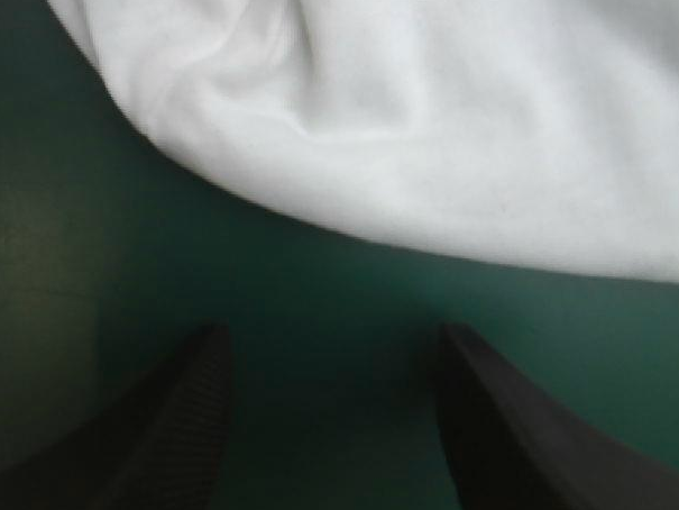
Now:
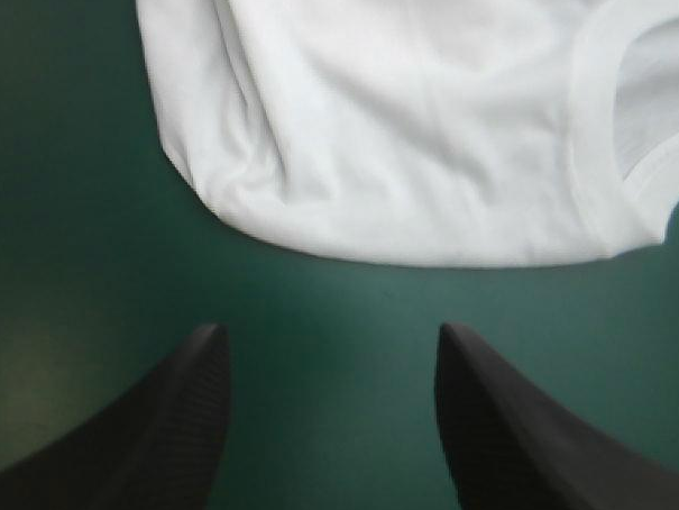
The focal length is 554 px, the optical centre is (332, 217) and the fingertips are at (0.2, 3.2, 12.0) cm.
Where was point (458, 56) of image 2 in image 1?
out of view
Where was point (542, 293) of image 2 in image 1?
out of view
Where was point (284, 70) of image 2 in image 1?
out of view
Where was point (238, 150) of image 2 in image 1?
[210, 0]
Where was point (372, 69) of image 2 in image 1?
out of view
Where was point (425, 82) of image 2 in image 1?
out of view
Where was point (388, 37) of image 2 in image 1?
out of view
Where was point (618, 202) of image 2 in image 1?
out of view
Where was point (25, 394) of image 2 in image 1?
out of view
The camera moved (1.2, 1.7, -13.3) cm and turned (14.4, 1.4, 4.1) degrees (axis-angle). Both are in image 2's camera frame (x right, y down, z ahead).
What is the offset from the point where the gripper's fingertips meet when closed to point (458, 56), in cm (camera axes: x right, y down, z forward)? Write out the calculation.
In image 1: out of view, so can't triangulate
Depth ≈ 25.2 cm
Right of the camera = (x − centre x) × depth / focal length = (458 − 332) × 25.2 / 554 = 5.7 cm
Down from the camera = (y − centre y) × depth / focal length = (56 − 217) × 25.2 / 554 = -7.3 cm
From the fingertips = (right, down, depth) − fingertips = (5.7, -7.3, 25.2) − (0.2, 3.2, 12.0) = (5.5, -10.5, 13.2) cm
Between the fingers? no
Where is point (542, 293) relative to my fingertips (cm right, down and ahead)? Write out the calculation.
In image 1: out of view, so can't triangulate
Depth ≈ 25.5 cm
Right of the camera = (x − centre x) × depth / focal length = (542 − 332) × 25.5 / 554 = 9.7 cm
Down from the camera = (y − centre y) × depth / focal length = (293 − 217) × 25.5 / 554 = 3.5 cm
From the fingertips = (right, down, depth) − fingertips = (9.7, 3.5, 25.5) − (0.2, 3.2, 12.0) = (9.5, 0.3, 13.5) cm
Between the fingers? no
